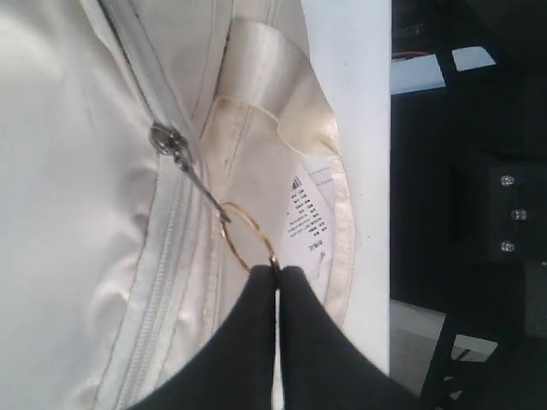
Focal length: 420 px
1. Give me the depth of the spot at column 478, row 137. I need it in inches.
about 19.0 inches
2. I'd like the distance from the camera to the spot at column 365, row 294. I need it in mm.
about 337 millimetres
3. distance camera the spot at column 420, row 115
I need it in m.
about 0.572 metres
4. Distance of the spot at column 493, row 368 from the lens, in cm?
about 42.1 centimetres
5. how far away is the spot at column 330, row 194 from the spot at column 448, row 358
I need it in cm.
about 26.0 centimetres
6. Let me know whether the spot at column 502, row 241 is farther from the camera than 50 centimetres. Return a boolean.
false
